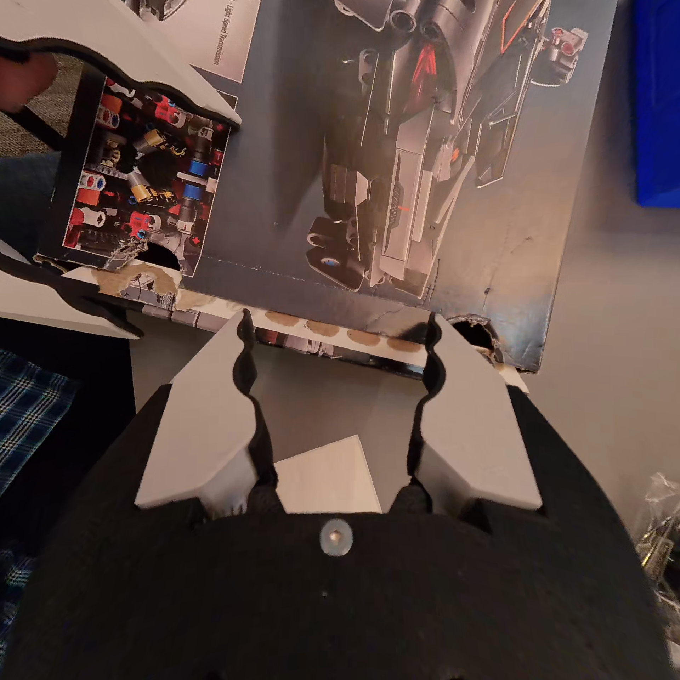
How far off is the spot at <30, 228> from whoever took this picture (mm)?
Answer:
The spot at <30, 228> sits about 220 mm away.
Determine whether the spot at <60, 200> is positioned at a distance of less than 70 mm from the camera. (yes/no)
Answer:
no
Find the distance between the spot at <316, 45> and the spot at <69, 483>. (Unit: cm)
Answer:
approx 37.3 cm
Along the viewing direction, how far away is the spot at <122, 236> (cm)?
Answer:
I'd say 14.0 cm.
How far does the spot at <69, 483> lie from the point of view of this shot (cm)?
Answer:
It's 25.0 cm away.
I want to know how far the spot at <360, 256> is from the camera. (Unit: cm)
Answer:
Estimated at 15.2 cm.
